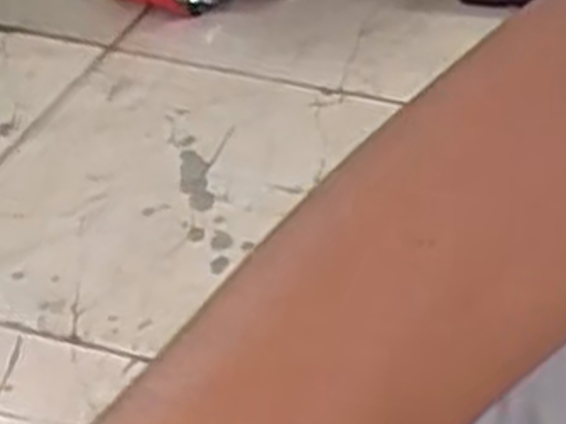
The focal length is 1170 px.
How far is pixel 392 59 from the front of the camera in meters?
1.21

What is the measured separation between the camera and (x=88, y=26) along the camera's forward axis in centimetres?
128.5

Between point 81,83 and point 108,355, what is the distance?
1.172 ft

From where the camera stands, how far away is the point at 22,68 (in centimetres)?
118.6

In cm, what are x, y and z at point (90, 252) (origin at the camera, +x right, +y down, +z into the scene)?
(-16.2, 3.4, 101.6)

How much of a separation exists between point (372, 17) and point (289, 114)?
163 millimetres

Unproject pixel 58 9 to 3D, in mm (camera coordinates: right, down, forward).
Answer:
(-243, -221, 1290)

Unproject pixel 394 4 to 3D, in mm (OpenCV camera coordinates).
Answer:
(120, -223, 1248)

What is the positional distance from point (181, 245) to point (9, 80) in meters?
0.28

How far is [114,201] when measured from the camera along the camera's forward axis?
1054mm

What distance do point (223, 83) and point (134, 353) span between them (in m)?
0.34

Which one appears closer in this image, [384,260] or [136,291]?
[384,260]

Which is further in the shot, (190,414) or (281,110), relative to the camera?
(281,110)

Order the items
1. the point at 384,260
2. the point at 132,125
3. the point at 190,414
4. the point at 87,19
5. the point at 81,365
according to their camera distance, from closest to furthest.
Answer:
the point at 190,414 → the point at 384,260 → the point at 81,365 → the point at 132,125 → the point at 87,19

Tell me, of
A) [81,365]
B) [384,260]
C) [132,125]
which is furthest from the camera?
[132,125]

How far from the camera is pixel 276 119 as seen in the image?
3.766 feet

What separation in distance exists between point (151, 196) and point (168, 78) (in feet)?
0.59

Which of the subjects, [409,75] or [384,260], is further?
[409,75]

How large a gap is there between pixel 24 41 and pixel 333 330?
105.9 cm

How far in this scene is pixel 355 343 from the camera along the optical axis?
0.757 feet

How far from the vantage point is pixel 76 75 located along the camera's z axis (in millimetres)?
1189

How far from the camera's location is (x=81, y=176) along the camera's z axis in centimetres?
107.6

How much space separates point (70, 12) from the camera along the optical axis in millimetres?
1289
